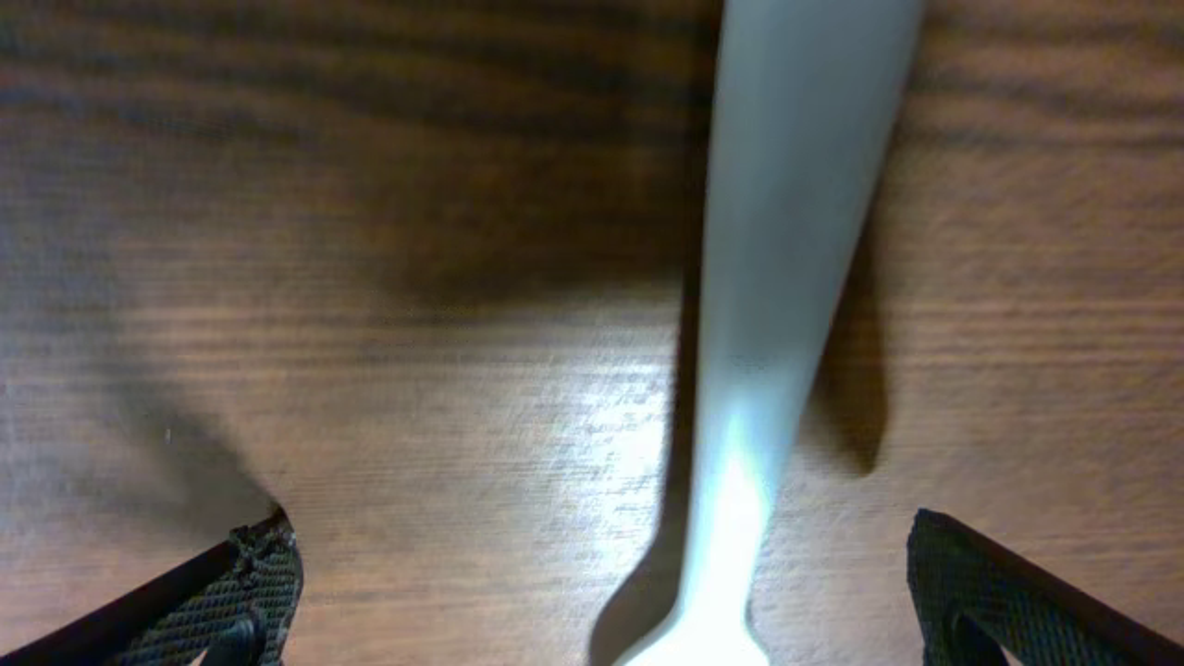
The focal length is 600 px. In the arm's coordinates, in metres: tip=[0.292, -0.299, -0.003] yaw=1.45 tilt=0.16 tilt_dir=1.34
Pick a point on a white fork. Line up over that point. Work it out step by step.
White fork: pixel (816, 54)
Where the gripper would land: (578, 519)
Offset right in the image ≈ 0.025 m
Offset up in the image ≈ 0.071 m
Image right, in the arm's axes = (cos(yaw), sin(yaw)) = (cos(1.45), sin(1.45)) = (0.121, 0.993)
Image up, in the arm's axes = (-sin(yaw), cos(yaw)) = (-0.993, 0.121)
Move = offset right × image right + offset up × image up = 0.025 × (0.121, 0.993) + 0.071 × (-0.993, 0.121) = (-0.067, 0.033) m
Target = tip + move = (0.292, -0.299) + (-0.067, 0.033) = (0.225, -0.266) m
Length of the move = √((-0.067)² + 0.033²) = 0.075 m
Lined up before moving (within 0.02 m)? 0.075 ≥ 0.02, so no
